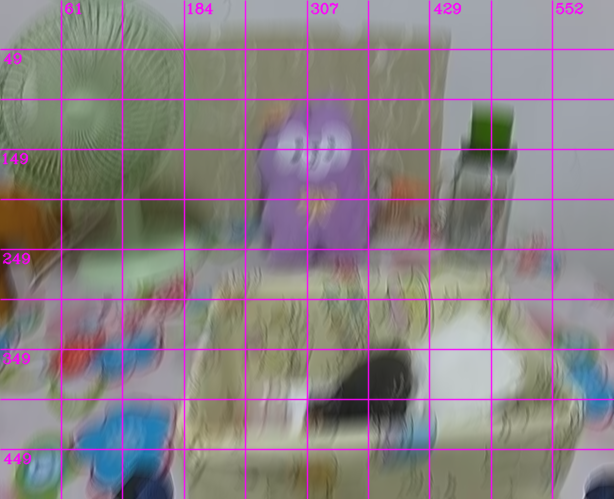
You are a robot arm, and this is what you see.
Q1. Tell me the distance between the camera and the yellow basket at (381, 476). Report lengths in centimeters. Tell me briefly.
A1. The yellow basket at (381, 476) sits about 20.2 cm away.

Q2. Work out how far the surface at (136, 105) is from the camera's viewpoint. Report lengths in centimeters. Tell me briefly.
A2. Roughly 44.7 cm.

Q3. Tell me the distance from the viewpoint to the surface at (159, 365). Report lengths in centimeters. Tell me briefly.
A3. The camera is 40.9 cm from the surface at (159, 365).

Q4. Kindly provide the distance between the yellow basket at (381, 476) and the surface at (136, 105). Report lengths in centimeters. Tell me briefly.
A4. It's about 39.8 cm.

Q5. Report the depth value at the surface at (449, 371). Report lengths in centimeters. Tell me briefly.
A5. Estimated at 27.4 cm.

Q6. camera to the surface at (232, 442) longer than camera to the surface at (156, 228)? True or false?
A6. false

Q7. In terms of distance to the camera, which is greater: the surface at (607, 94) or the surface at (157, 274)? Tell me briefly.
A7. Looks like the surface at (607, 94).

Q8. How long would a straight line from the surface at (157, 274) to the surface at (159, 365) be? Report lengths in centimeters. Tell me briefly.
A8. Just about 17.2 cm.

